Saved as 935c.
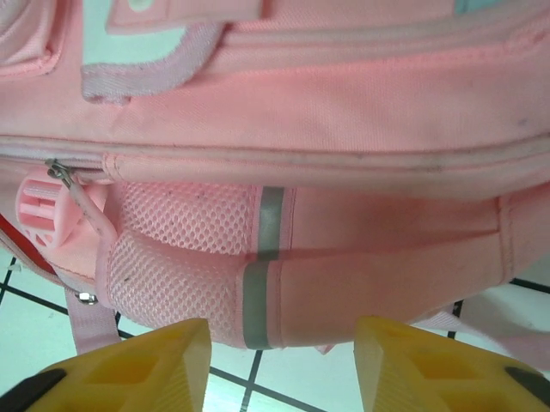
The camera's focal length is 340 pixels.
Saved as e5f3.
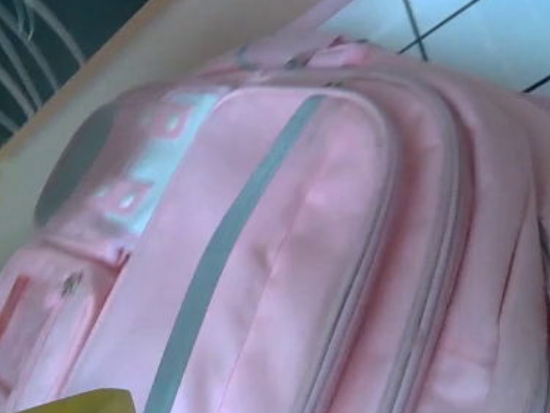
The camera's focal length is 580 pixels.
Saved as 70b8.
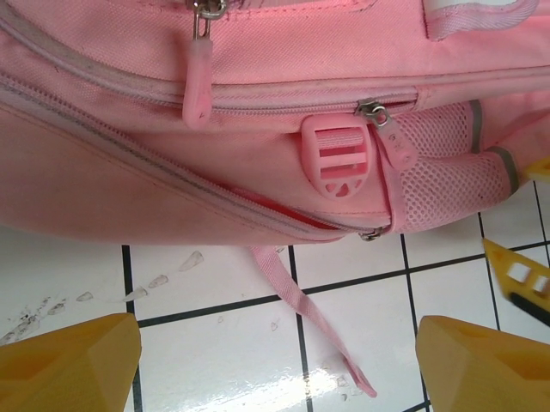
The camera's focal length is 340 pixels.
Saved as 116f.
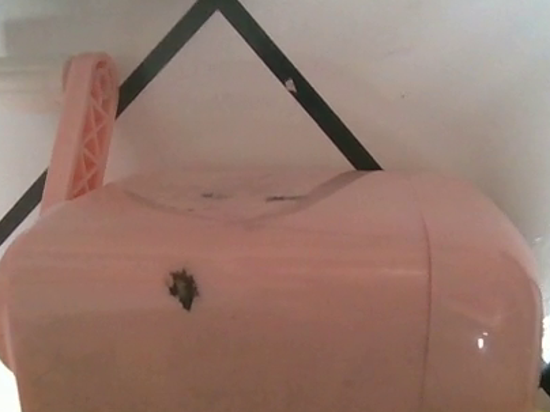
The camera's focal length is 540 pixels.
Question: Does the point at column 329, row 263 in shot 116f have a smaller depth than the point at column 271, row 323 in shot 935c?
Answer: Yes.

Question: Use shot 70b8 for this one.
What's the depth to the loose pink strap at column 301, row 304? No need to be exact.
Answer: Approximately 9 inches.

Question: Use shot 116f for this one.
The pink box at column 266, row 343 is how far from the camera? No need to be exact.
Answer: Approximately 2 inches.

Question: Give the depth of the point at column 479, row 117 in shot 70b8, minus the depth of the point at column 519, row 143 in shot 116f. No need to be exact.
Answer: 4 inches.

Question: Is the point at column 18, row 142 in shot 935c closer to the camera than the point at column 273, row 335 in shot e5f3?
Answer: Yes.

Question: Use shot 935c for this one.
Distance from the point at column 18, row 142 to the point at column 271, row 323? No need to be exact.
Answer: Approximately 6 inches.

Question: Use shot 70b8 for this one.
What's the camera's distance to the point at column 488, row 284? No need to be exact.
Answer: Approximately 12 inches.

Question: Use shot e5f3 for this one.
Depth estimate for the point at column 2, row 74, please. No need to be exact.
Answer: Approximately 24 inches.

